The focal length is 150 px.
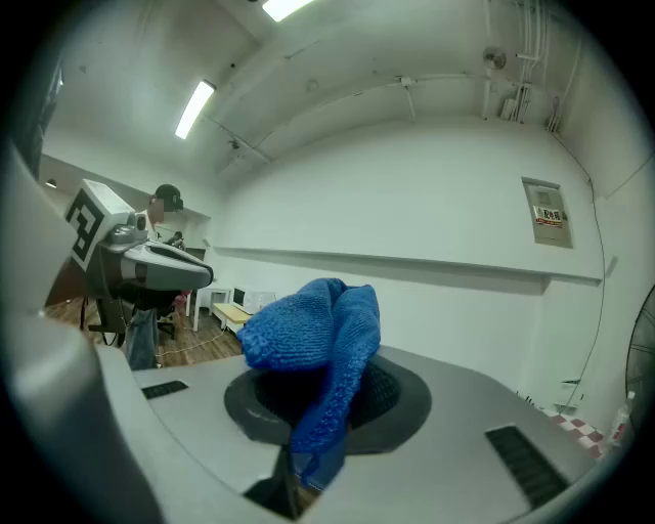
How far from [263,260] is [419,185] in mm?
1930

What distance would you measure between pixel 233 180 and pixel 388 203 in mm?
3235

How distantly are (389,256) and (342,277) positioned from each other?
0.482 m

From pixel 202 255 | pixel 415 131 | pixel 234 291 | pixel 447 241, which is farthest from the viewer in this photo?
pixel 202 255

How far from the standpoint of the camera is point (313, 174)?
1599 millimetres

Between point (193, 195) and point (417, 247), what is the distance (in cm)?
369.2

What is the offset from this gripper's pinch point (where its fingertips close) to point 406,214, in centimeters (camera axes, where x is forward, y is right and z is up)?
(94.7, 57.5, 41.2)

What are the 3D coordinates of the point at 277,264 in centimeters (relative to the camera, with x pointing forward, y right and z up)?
(182.2, -63.9, -2.4)

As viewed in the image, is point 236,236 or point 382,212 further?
point 236,236

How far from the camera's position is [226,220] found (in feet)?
8.300

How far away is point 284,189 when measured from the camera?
180.8cm

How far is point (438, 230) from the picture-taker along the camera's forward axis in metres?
0.927

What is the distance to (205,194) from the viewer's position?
2.464 metres

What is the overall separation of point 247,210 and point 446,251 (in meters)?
2.564

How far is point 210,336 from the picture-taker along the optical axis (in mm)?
1794

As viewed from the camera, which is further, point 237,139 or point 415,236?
point 237,139

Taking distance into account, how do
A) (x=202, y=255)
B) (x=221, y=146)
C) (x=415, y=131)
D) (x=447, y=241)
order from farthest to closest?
(x=202, y=255)
(x=221, y=146)
(x=415, y=131)
(x=447, y=241)

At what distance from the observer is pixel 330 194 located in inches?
56.34

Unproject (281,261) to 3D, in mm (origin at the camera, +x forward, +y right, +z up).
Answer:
(1796, -578, 13)

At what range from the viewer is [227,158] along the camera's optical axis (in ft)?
7.224

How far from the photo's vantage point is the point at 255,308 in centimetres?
137.3

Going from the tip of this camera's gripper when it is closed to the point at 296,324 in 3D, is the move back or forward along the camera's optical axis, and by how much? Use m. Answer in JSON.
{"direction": "back", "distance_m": 0.034}

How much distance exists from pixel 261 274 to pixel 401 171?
195.6 centimetres

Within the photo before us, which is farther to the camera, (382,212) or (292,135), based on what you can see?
(292,135)

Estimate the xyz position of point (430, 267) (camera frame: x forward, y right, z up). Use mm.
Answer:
(1045, 752, -38)

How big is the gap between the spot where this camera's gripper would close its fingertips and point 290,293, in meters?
1.624

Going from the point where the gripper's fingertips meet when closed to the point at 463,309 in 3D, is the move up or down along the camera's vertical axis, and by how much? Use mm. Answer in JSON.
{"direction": "down", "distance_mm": 283}
